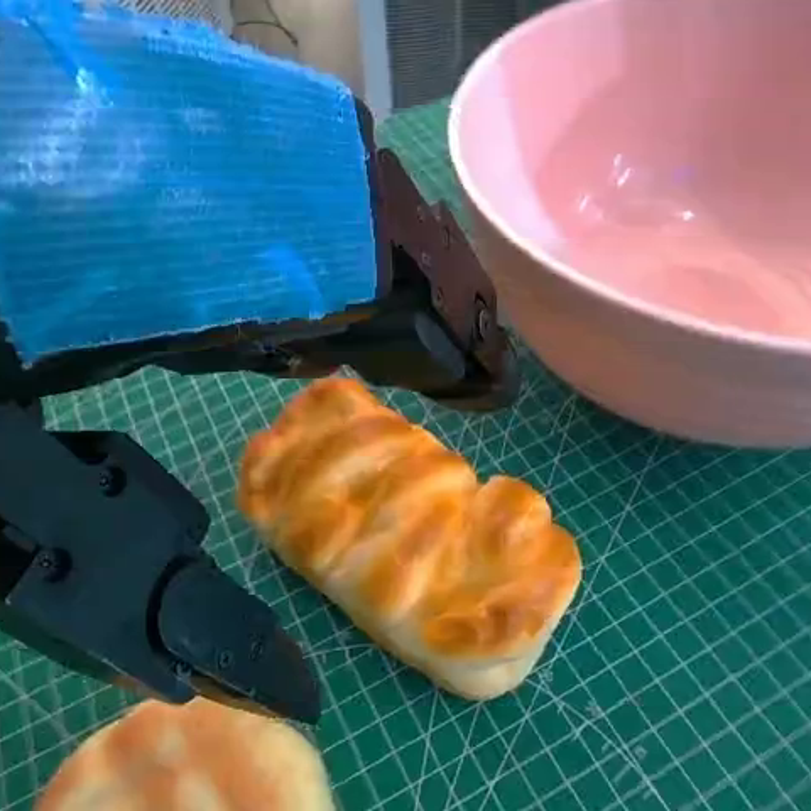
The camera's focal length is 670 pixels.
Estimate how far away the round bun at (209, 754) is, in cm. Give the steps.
Actual size ≈ 6.0 cm
Endpoints: (70, 754), (320, 754)
Size in pixels = 320 - 70 = 250 px
Depth = focal length · actual size / size in pixels = 670 · 6.0 / 250 = 16.1 cm
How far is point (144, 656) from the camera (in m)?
0.083
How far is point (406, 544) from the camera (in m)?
0.183
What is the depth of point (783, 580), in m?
0.209
